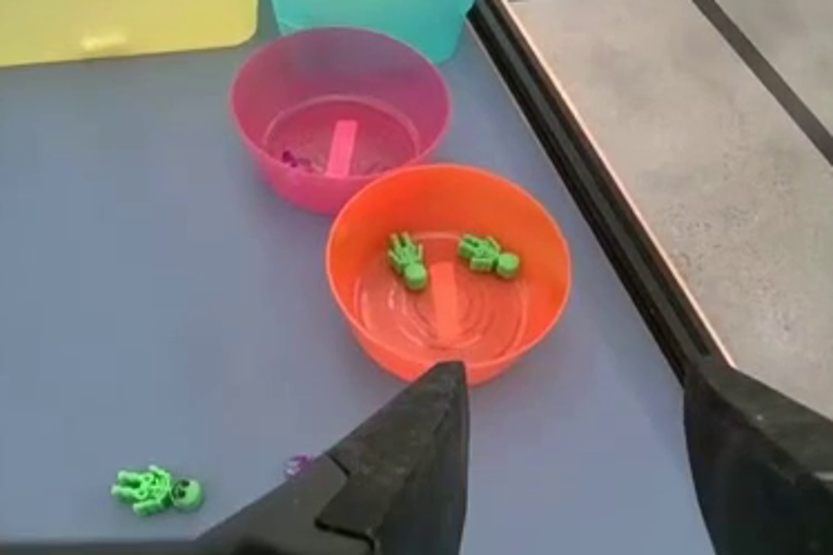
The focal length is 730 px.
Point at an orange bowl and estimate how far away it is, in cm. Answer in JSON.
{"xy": [479, 317], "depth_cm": 38.2}
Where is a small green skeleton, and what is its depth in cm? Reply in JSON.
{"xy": [159, 493], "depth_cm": 30.0}
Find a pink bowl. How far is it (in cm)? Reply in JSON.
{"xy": [341, 108], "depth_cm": 44.8}
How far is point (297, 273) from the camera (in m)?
0.382
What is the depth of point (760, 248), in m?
1.562
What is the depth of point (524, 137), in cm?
46.6
